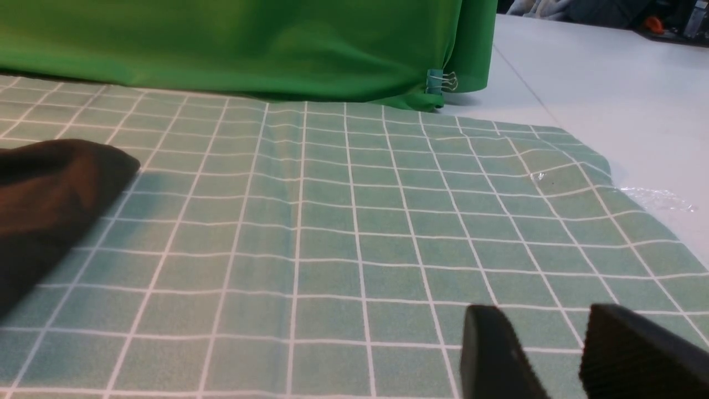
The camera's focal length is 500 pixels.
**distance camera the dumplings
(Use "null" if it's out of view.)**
null

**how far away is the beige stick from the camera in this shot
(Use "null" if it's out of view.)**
null

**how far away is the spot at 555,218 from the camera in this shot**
49.4 centimeters

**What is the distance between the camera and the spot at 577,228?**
48.4 centimeters

